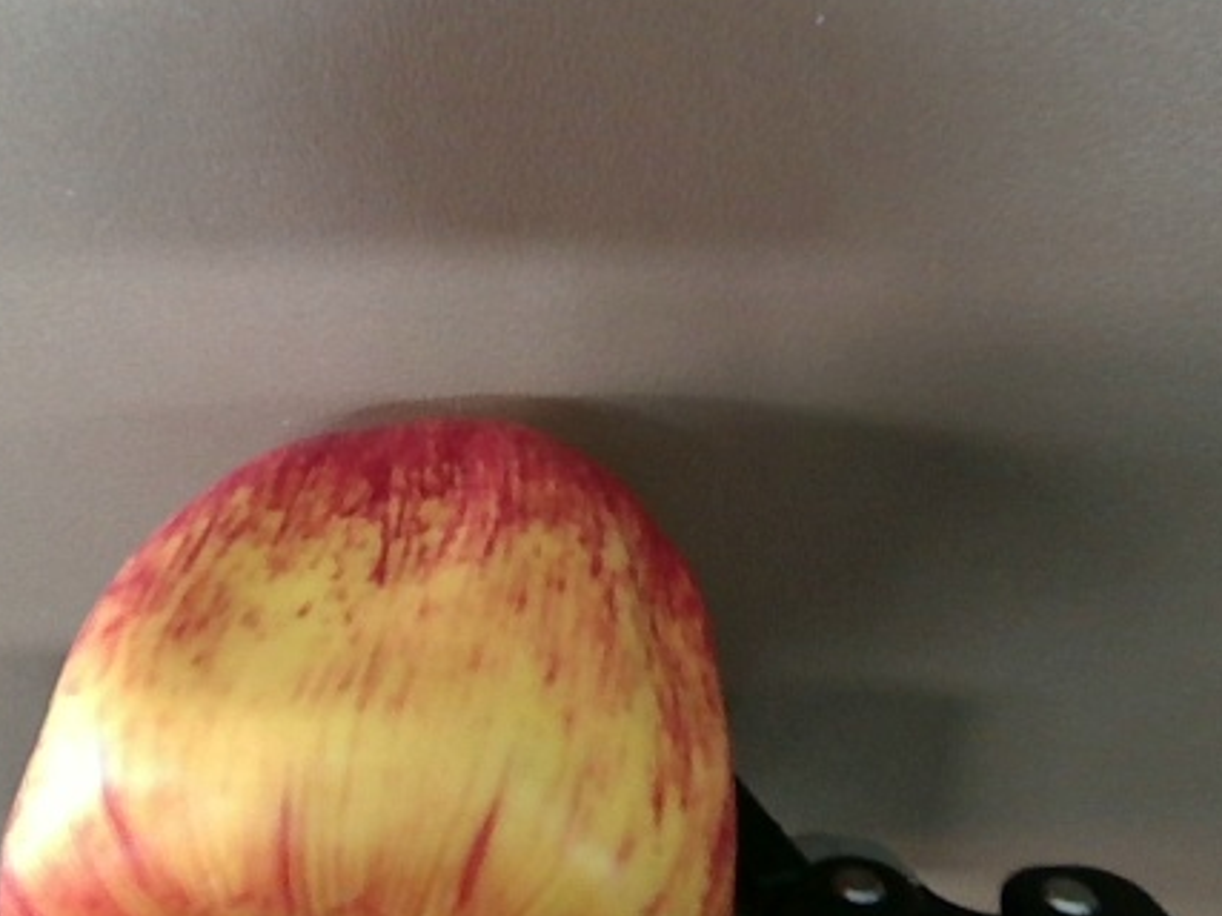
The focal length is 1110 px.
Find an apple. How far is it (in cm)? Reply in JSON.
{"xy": [382, 745], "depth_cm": 8.3}
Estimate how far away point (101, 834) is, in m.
0.084
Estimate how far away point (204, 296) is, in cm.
13.4
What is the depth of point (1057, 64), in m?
0.113
